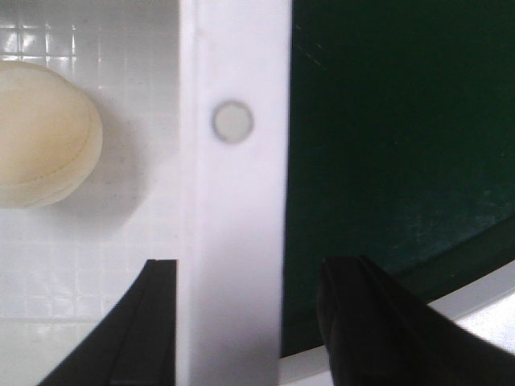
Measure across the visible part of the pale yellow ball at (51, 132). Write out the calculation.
Physical size ≈ 7.7 cm
Endpoints: (51, 71), (51, 203)
Apparent size = 203 - 71 = 132 px
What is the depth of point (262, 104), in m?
0.060
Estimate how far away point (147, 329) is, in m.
0.079
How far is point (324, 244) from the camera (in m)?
0.259
